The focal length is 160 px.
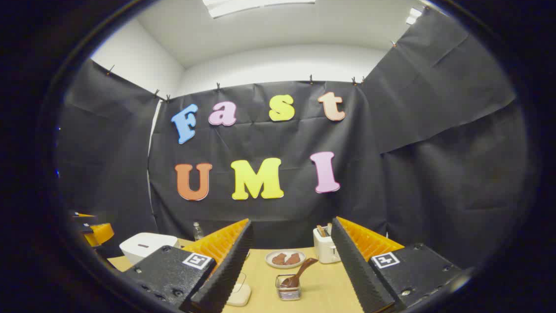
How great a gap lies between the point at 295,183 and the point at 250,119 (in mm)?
647

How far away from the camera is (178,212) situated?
98.0 cm

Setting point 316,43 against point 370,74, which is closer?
point 370,74

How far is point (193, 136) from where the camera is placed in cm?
117.0

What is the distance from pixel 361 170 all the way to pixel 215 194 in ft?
3.440

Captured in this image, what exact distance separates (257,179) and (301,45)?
2.536 metres

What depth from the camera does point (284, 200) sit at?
3.321ft

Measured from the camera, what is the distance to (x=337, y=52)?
189.5 cm

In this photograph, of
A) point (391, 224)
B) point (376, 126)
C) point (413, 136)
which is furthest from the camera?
point (376, 126)

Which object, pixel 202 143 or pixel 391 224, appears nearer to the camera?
pixel 391 224

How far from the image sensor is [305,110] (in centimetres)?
121.5

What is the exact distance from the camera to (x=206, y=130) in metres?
1.179

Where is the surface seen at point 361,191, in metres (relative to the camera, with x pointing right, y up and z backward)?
(0.569, -0.270, -0.955)

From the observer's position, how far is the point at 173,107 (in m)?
1.241

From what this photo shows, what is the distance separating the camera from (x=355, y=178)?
0.993m

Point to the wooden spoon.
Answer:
[295,279]

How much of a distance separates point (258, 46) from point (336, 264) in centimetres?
318.4

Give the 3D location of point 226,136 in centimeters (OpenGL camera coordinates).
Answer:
(-39.2, 17.5, -116.2)
